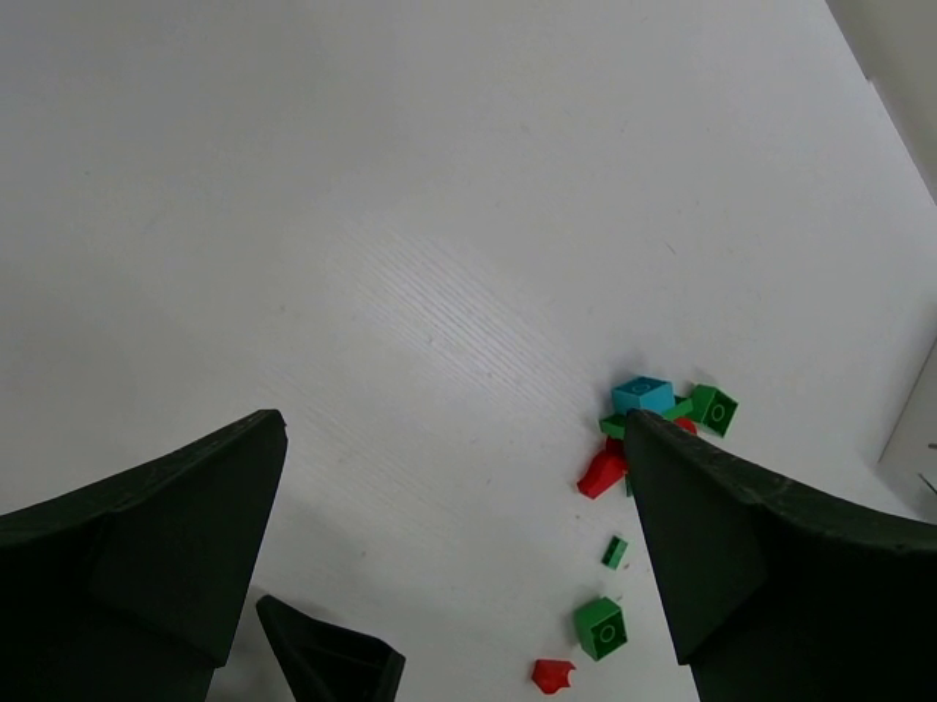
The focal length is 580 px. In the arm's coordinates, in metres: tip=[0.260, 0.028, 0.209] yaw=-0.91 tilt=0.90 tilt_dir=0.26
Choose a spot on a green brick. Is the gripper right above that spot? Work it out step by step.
Green brick: at (600, 620)
Where the gripper would land: (309, 361)
Gap right in the picture ≈ 0.202 m
Gap up in the picture ≈ -0.203 m
Picture right, in the arm's axes = (cos(yaw), sin(yaw)) = (cos(-0.91), sin(-0.91)) = (0.614, -0.790)
Picture up, in the arm's axes = (-sin(yaw), cos(yaw)) = (0.790, 0.614)
Move = gap right * picture right + gap up * picture up = 0.202 * (0.614, -0.790) + (-0.203) * (0.790, 0.614) = (-0.036, -0.284) m
New position = tip + move = (0.260, 0.028) + (-0.036, -0.284) = (0.224, -0.256) m
Length of the move = sqrt((-0.036)^2 + (-0.284)^2) = 0.286 m
Lined up (within 0.02 m)? 0.286 >= 0.02, so no
